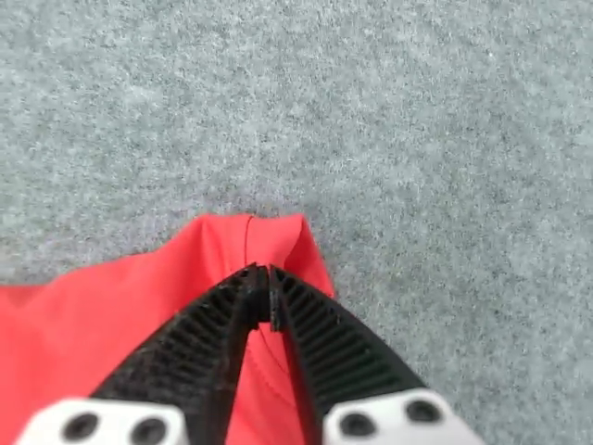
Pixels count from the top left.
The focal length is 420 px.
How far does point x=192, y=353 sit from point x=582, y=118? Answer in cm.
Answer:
20.9
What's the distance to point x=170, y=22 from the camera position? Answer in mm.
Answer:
199
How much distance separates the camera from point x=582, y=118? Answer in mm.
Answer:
201
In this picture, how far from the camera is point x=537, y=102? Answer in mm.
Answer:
202
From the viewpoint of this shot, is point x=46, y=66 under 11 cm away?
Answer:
no
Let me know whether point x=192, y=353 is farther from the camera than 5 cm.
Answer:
yes
